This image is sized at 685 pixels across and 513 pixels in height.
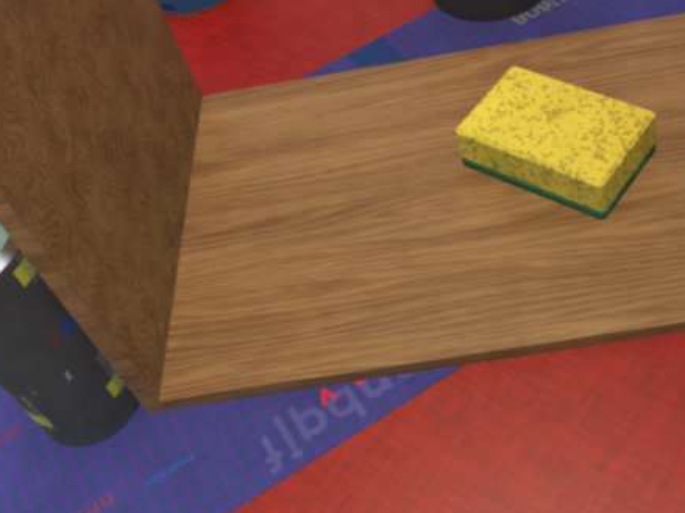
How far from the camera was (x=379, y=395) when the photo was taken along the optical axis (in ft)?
1.628

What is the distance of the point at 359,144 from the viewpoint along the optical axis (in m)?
0.599

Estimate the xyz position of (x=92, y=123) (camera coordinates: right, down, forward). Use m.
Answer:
(-0.118, -0.063, 0.490)

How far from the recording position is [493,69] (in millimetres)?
613

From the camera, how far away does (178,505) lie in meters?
0.487

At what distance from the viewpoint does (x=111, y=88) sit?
519mm

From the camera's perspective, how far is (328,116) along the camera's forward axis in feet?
2.041

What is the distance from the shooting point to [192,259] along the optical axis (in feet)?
1.880

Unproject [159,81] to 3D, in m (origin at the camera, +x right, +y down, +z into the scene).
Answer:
(-0.104, -0.101, 0.589)

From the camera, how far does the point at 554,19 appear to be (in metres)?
0.643

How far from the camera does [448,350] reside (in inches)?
19.37

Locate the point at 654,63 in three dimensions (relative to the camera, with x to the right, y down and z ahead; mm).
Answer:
(188, -117, 582)
